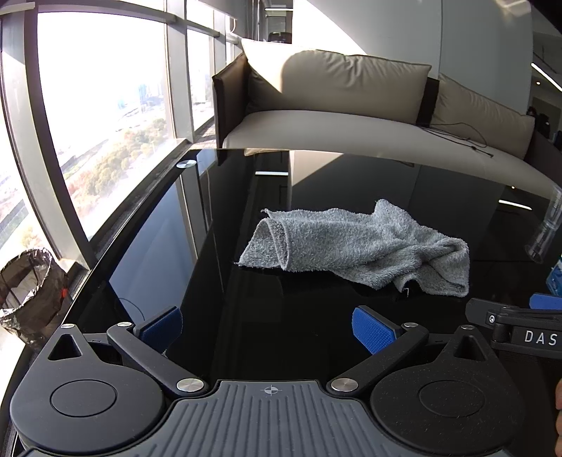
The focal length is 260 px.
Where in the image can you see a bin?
(28, 288)

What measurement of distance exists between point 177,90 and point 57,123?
1.27m

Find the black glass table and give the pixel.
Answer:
[246,316]

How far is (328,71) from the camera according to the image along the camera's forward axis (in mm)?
1000

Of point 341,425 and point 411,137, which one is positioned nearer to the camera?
point 341,425

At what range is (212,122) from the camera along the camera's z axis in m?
2.70

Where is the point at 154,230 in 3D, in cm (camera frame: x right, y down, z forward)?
(-14.0, -1.8, 30.3)

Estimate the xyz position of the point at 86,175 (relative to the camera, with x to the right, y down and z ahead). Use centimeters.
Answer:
(-85.8, -33.1, 99.1)

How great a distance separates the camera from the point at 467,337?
73mm

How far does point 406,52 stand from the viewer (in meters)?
1.08

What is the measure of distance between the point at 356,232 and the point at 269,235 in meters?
0.09

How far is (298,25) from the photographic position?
1112 millimetres

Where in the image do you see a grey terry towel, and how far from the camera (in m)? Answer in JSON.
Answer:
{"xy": [354, 246], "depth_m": 0.242}

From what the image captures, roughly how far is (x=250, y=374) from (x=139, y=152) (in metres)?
1.72

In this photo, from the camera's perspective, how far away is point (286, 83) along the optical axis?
1049mm

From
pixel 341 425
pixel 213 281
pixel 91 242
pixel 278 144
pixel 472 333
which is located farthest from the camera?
pixel 91 242

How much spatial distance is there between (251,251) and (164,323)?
0.499 feet

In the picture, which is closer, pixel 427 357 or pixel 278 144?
pixel 427 357

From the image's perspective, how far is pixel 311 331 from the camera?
0.20m

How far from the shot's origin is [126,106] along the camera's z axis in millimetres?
1275
